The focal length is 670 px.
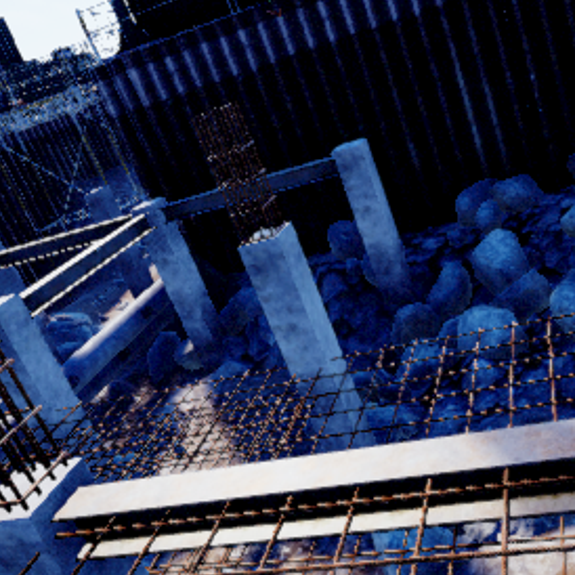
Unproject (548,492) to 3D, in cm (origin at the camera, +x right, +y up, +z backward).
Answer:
(150, -116, -371)

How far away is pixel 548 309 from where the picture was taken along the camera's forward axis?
1157 centimetres

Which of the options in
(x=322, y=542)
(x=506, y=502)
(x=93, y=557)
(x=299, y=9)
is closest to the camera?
(x=506, y=502)

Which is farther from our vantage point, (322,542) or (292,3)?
(292,3)

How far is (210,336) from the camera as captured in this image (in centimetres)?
1644

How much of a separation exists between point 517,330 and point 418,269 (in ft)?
12.5

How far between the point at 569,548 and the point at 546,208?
38.9 ft

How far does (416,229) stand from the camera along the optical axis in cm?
1614

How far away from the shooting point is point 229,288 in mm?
18018

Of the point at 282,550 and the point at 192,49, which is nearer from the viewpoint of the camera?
the point at 282,550

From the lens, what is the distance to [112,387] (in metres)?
18.5

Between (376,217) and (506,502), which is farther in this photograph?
(376,217)

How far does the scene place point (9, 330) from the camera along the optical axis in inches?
447

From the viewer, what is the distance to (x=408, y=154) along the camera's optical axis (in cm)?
1549

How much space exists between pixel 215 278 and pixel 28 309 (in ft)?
21.8

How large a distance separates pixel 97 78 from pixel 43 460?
46.2ft

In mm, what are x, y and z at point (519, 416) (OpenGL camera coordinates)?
(3628, -1986, -10091)

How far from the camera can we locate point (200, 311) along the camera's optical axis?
16.2 metres

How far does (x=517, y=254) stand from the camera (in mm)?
12756

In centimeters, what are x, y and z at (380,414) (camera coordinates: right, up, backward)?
(165, -214, -1141)

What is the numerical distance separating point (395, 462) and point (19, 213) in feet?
96.7

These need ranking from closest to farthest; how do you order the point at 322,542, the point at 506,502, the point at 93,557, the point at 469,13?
1. the point at 506,502
2. the point at 93,557
3. the point at 322,542
4. the point at 469,13

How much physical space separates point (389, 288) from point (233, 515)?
412 inches
